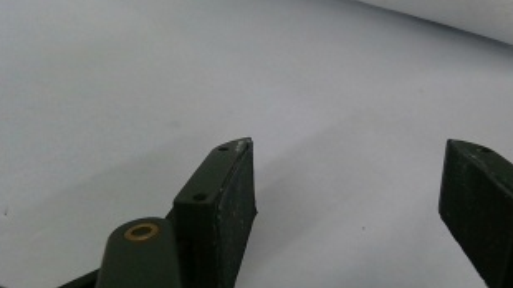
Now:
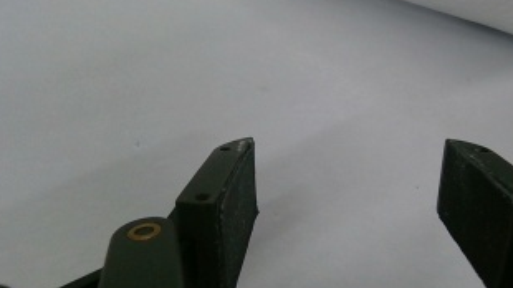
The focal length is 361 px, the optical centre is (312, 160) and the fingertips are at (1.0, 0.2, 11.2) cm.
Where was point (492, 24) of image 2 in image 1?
[449, 21]
